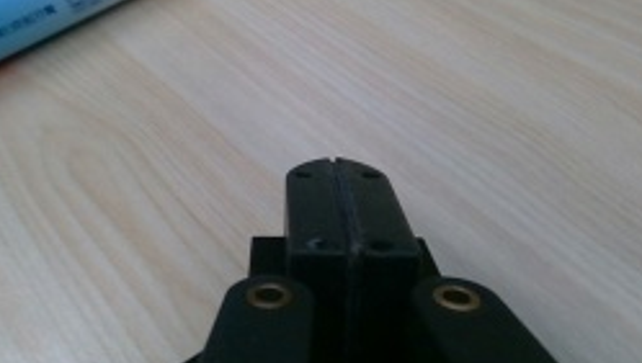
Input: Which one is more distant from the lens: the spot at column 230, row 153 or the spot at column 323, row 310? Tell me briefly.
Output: The spot at column 230, row 153 is farther.
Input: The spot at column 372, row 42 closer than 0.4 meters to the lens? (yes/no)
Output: Yes.
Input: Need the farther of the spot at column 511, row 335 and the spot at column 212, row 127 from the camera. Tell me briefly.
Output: The spot at column 212, row 127, I'd say.
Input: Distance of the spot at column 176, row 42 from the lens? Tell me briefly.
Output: Looks like 0.178 meters.
